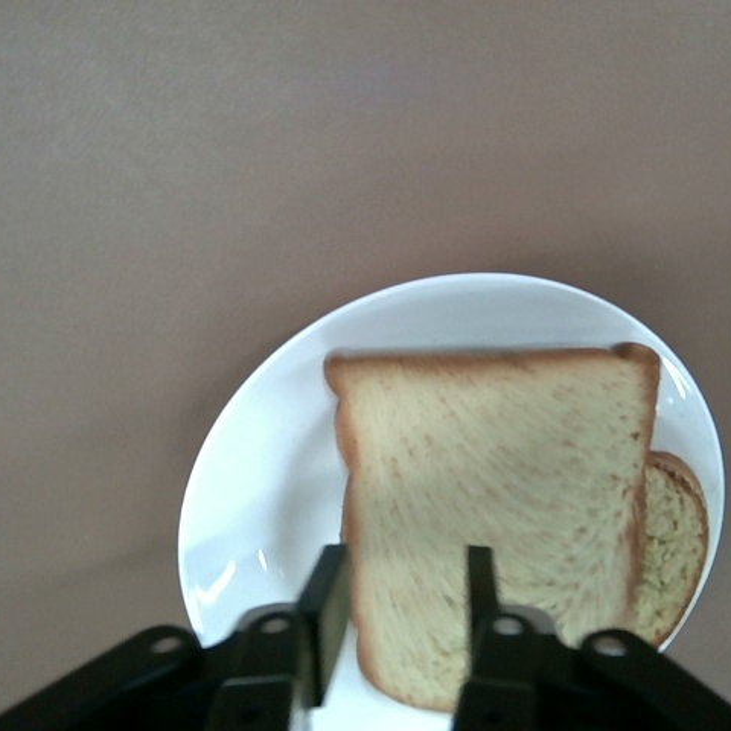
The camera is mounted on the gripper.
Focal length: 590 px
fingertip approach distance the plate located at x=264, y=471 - 2.3 in.
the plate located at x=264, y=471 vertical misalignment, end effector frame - 0.6 in up.
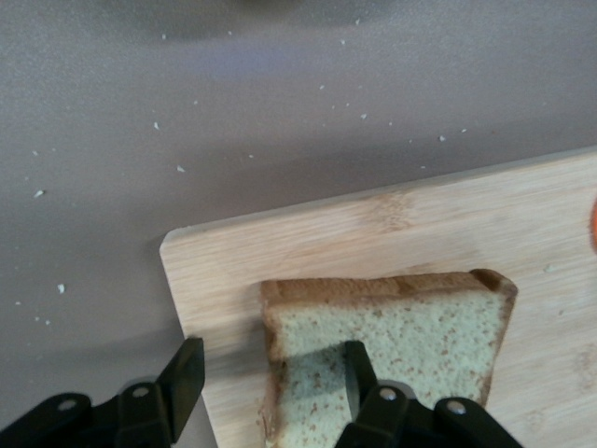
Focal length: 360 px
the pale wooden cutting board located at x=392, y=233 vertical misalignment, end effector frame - 2.2 in up.
